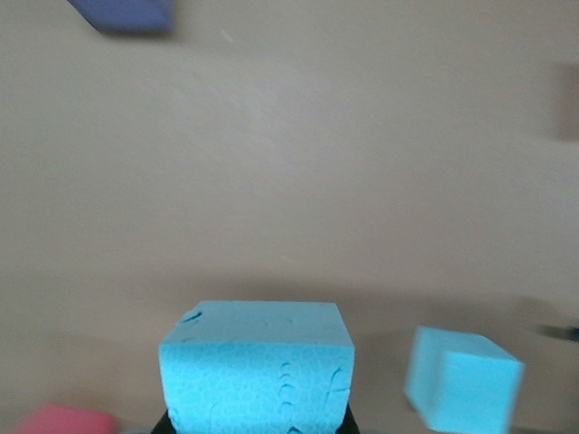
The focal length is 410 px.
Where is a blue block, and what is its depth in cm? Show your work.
Position in the image: (150, 16)
Opposite edges: (83, 16), (171, 16)
Size in pixels = 171 - 83 = 88 px
Actual size ≈ 6.0 cm
Depth = focal length · actual size / size in pixels = 410 · 6.0 / 88 = 28.0 cm
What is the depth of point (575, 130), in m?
0.330
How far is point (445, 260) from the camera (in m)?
0.343
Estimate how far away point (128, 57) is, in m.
0.311
